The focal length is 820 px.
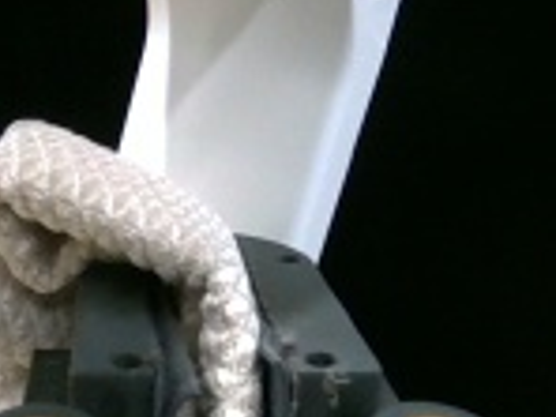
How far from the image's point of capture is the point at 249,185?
0.155 meters

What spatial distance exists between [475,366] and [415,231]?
0.185 metres

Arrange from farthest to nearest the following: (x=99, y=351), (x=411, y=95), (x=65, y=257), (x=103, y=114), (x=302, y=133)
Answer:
1. (x=103, y=114)
2. (x=411, y=95)
3. (x=302, y=133)
4. (x=65, y=257)
5. (x=99, y=351)

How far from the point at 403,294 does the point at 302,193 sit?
97.0 centimetres

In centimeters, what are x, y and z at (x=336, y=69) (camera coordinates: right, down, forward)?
(1.0, -2.4, 15.0)

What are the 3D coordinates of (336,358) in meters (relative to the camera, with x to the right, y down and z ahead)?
(0.005, 0.015, 0.083)

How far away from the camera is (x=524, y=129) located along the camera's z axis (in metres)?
0.997

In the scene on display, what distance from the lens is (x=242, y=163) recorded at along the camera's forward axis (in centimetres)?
15.4

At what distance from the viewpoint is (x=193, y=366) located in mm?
90

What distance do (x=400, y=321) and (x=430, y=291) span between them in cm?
6.0

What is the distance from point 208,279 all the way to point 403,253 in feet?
3.330

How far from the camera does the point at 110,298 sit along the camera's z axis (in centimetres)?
9.1

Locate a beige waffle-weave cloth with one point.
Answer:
[84,249]

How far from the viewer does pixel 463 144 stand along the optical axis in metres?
1.030

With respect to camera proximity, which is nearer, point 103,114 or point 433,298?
point 433,298

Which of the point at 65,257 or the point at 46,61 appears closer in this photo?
the point at 65,257

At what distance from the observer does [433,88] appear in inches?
40.65

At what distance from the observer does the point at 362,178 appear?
1.097 meters
